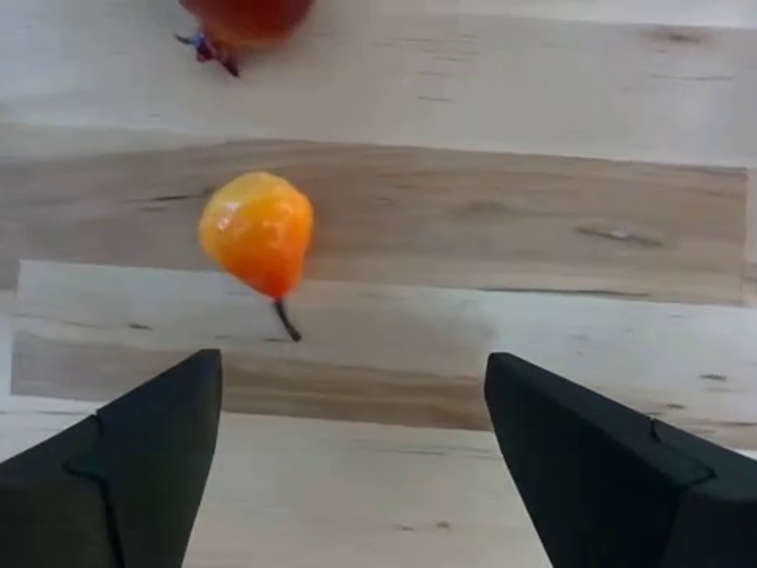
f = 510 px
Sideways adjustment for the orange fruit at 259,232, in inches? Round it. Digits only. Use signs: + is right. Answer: -1
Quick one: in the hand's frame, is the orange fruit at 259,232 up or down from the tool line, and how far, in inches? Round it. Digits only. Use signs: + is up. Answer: 1
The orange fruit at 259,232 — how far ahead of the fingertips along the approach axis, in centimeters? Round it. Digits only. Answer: 4
